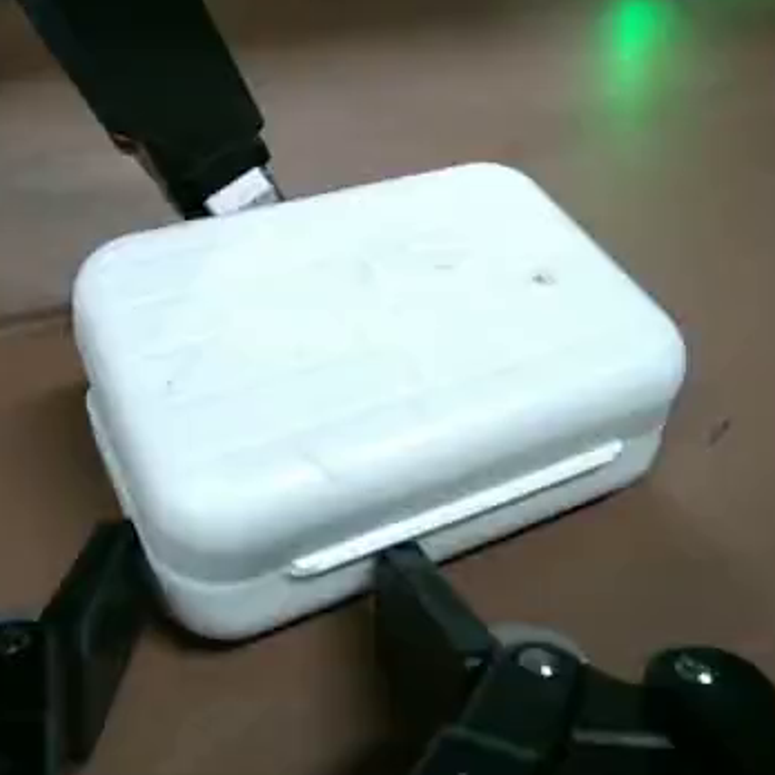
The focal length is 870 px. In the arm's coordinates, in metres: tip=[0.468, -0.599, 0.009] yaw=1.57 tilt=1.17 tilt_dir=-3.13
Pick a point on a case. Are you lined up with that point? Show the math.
Case: at (341, 375)
Spot straight below the gripper: (267, 566)
Error right in the picture: about 0.015 m
Error up in the picture: about 0.009 m
Picture right, in the arm's axes = (cos(yaw), sin(yaw)) = (cos(1.57), sin(1.57)) = (0.001, 1.000)
Picture up, in the arm's axes = (-sin(yaw), cos(yaw)) = (-1.000, 0.001)
Move = error right * picture right + error up * picture up = 0.015 * (0.001, 1.000) + 0.009 * (-1.000, 0.001) = (-0.009, 0.015) m
New position = tip + move = (0.468, -0.599) + (-0.009, 0.015) = (0.459, -0.584) m
Length of the move = sqrt((-0.009)^2 + 0.015^2) = 0.017 m
Lined up (within 0.02 m)? 0.017 < 0.02, so yes
